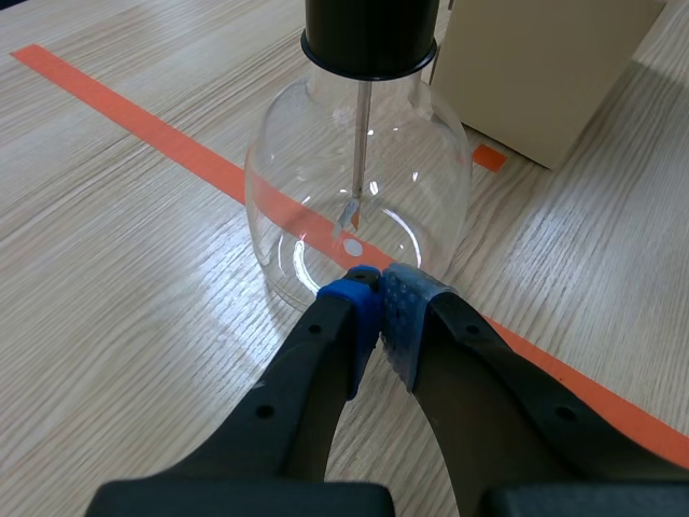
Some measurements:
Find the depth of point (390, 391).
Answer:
181 millimeters
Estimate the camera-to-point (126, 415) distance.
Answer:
169 millimeters
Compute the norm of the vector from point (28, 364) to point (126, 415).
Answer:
51 millimeters
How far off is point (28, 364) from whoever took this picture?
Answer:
178 millimeters
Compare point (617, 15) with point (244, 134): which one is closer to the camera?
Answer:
point (617, 15)
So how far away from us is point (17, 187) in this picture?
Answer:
230 millimeters
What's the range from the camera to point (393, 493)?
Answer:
159 millimeters
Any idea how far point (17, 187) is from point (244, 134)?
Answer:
128 millimeters
